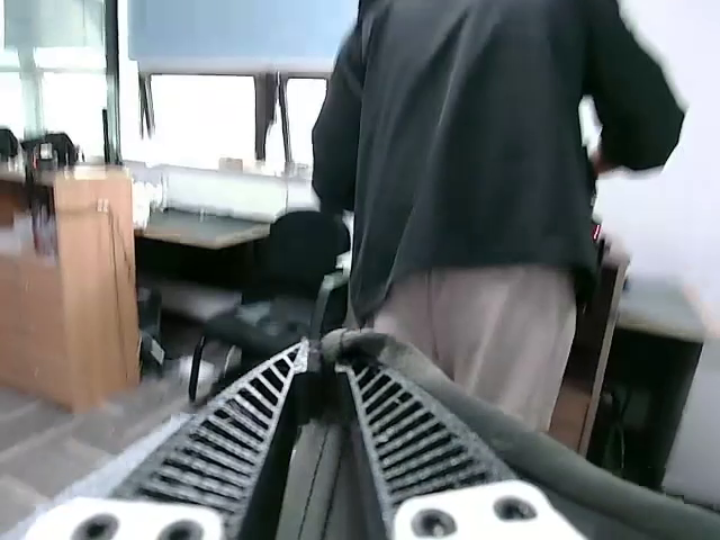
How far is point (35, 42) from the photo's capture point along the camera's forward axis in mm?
2845

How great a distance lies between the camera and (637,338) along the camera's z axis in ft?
4.413

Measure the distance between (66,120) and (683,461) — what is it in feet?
10.811

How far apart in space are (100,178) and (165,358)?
0.948m

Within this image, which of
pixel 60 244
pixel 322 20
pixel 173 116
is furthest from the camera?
pixel 173 116

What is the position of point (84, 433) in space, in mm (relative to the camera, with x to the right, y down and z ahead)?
(-969, 625, 1897)

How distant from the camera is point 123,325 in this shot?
81.66 inches

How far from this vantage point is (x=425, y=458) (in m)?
0.087

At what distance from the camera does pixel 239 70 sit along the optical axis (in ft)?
8.323

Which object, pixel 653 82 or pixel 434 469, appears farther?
pixel 653 82

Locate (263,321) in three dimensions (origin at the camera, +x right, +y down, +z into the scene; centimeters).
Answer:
(-30.8, 20.9, 187.7)

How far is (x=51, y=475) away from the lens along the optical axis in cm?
168.0

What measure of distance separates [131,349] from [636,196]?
1923 millimetres

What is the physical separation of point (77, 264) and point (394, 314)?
5.015 ft

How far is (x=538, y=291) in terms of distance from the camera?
2.252 ft

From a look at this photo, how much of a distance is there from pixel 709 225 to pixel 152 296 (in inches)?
82.90

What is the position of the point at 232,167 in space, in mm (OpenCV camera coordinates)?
(-581, -488, 2576)

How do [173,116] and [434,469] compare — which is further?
[173,116]

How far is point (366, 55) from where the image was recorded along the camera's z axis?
0.808m

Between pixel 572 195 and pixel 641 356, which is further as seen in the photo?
pixel 641 356

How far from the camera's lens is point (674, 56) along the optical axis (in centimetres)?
142.4

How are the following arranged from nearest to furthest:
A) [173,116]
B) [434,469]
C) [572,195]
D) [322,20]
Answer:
1. [434,469]
2. [572,195]
3. [322,20]
4. [173,116]

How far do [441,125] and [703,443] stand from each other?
1349 mm
